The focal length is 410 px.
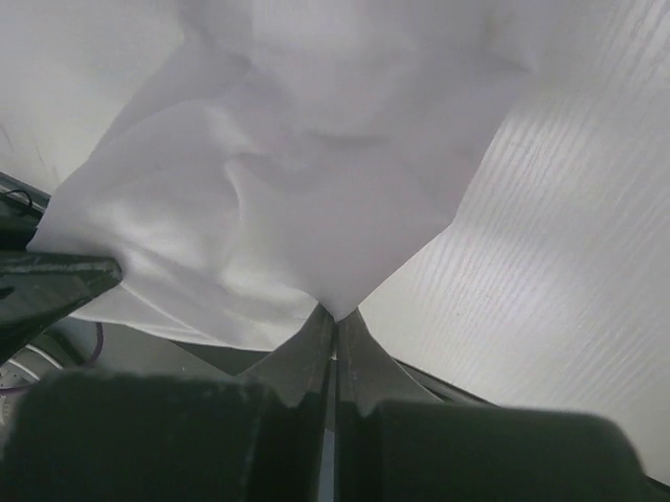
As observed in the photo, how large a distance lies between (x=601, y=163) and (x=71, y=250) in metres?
0.24

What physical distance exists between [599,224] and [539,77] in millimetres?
84

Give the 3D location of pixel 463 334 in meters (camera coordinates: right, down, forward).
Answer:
(0.090, 0.054, 0.294)

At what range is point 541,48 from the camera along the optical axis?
17.4cm

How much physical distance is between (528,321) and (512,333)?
0.02 meters

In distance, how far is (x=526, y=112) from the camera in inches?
7.56

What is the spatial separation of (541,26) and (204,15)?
163 mm

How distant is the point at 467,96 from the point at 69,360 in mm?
660

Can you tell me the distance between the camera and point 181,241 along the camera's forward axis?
0.559 feet

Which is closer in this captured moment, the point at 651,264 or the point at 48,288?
the point at 48,288

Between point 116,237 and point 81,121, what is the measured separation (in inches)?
7.76

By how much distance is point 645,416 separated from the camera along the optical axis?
28.2 cm

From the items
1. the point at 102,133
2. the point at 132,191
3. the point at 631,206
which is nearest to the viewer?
the point at 132,191

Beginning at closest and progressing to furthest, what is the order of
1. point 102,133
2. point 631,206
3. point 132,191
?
point 132,191 < point 631,206 < point 102,133

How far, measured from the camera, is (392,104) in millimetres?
189

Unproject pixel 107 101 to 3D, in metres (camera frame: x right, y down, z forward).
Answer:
(-0.159, -0.108, 0.280)

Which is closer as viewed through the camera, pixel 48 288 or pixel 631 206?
pixel 48 288

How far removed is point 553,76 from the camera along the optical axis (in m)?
0.18

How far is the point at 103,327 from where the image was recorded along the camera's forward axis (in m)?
0.53

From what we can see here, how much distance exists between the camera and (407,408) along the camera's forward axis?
36mm

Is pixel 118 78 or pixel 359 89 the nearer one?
pixel 359 89

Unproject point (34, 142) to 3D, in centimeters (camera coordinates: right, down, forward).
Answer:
(-25.5, -9.8, 34.1)

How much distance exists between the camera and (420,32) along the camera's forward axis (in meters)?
0.18
